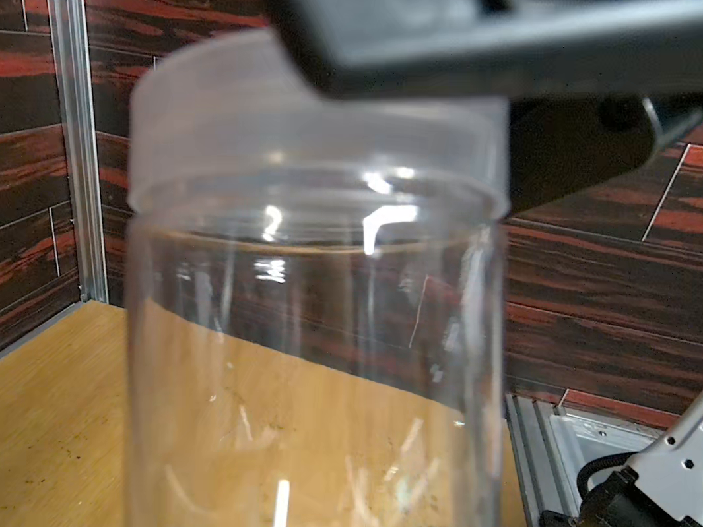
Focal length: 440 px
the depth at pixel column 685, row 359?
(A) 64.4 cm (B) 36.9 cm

A

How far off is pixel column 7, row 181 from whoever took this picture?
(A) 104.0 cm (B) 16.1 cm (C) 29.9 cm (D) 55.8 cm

D

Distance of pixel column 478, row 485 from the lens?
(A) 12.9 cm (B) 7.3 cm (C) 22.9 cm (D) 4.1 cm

B

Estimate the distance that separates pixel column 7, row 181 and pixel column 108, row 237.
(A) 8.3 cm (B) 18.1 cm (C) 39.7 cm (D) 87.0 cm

B

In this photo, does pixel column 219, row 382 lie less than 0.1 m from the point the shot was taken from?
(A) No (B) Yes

B

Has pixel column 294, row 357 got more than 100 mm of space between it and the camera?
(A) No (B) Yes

A

